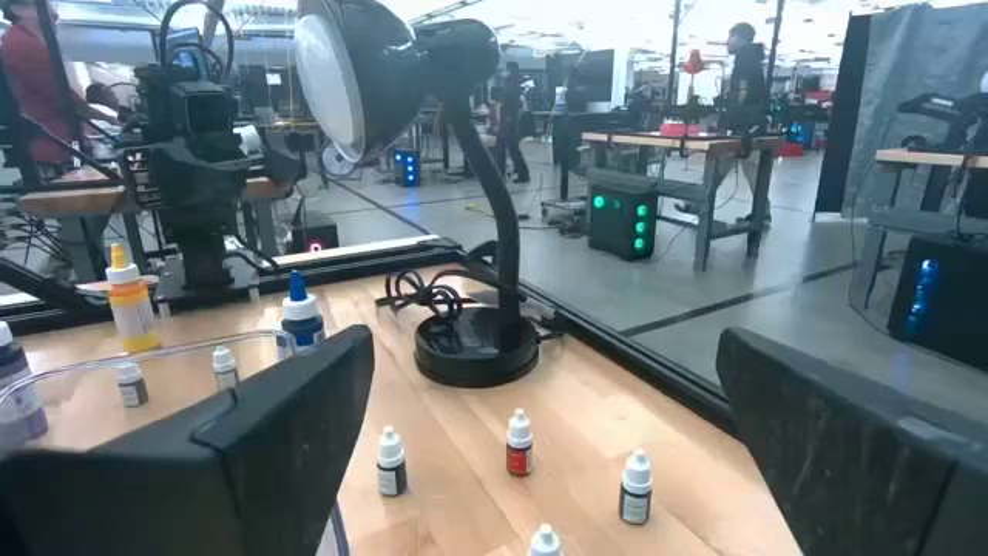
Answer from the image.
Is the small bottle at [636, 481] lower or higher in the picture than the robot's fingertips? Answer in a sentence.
In the picture, the small bottle at [636, 481] appears lower than the robot's fingertips.
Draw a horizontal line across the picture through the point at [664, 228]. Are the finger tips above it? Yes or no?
No.
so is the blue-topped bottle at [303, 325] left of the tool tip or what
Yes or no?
Yes
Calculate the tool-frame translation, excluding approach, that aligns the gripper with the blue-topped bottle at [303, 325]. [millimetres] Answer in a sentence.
You'd move 173 millimetres to the left and 129 millimetres down.
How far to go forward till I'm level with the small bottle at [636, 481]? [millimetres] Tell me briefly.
148 millimetres in the pointing direction.
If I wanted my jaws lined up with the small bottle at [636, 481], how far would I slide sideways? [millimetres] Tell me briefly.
77 millimetres to the right, roughly.
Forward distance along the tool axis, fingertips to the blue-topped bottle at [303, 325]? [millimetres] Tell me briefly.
Around 286 millimetres to go.
